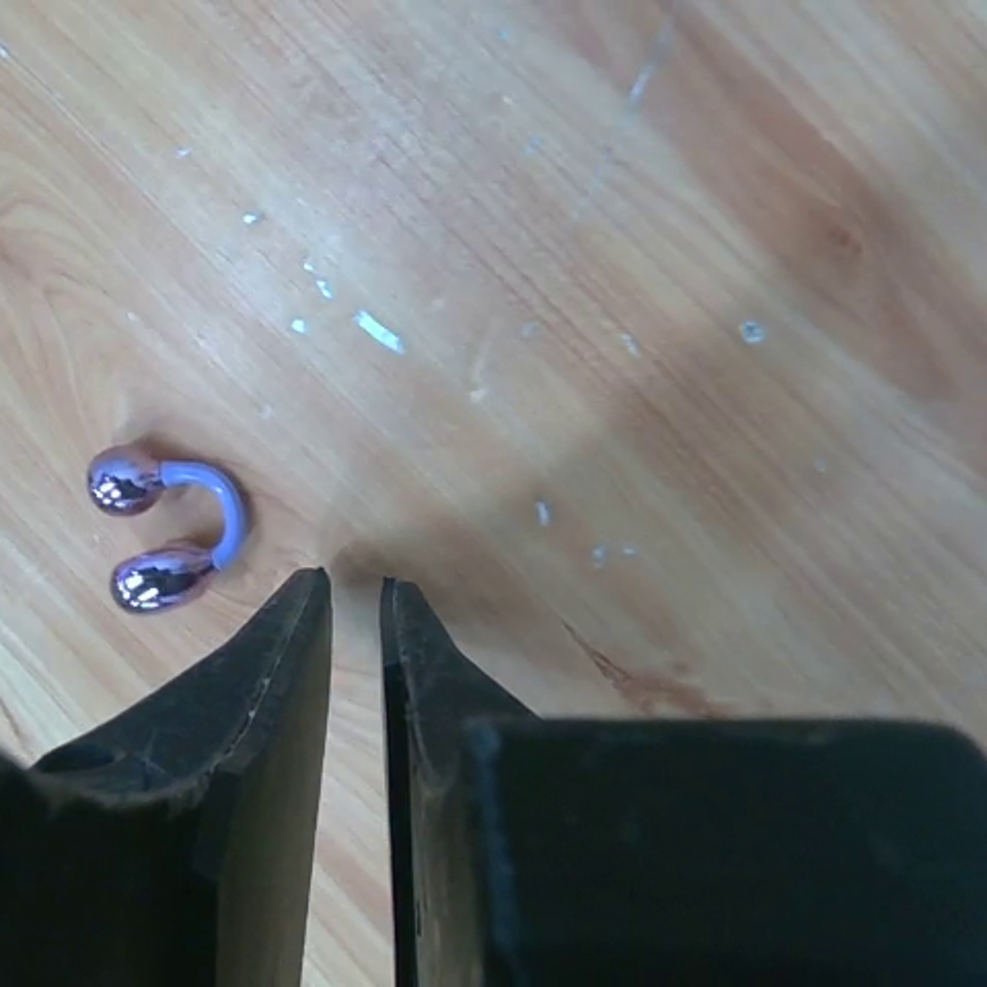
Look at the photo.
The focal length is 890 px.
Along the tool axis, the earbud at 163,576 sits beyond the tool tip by 0.5 centimetres.
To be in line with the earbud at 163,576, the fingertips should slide 3.4 centimetres to the left.
